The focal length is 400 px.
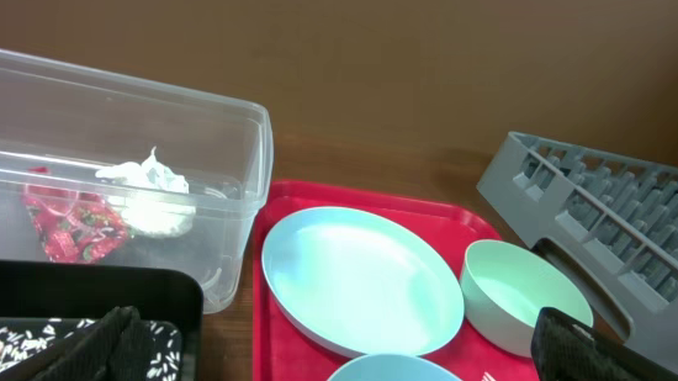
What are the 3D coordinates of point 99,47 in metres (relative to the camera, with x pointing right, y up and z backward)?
(-0.311, 0.186, -0.516)

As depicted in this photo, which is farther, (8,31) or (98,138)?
(8,31)

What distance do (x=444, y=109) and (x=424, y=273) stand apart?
0.343 meters

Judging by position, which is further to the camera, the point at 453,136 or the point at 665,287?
the point at 453,136

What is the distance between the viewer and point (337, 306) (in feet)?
1.103

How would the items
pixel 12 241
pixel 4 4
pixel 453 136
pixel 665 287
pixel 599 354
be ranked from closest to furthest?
pixel 599 354, pixel 12 241, pixel 665 287, pixel 4 4, pixel 453 136

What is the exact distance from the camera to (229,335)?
11.35 inches

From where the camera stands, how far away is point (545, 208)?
1.664 feet

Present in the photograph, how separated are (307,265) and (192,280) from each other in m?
0.126

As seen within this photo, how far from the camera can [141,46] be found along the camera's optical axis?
0.523 metres

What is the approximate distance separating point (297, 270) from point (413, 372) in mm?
142

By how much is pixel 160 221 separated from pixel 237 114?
169mm

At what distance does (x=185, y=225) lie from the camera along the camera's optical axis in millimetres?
255

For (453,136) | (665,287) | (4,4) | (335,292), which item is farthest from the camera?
(453,136)

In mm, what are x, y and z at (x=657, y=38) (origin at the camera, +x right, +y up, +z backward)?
(526, 250, -646)

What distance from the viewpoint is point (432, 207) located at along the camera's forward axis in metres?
0.516

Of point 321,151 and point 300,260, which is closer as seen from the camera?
point 300,260

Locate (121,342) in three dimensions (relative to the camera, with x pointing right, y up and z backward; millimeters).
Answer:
(-46, -32, -84)

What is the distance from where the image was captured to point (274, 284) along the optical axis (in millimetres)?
334

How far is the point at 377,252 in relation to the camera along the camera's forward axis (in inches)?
16.37

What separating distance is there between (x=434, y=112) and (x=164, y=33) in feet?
1.352

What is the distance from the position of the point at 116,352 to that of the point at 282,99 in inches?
21.24

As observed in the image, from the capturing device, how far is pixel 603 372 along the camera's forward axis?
0.227 feet
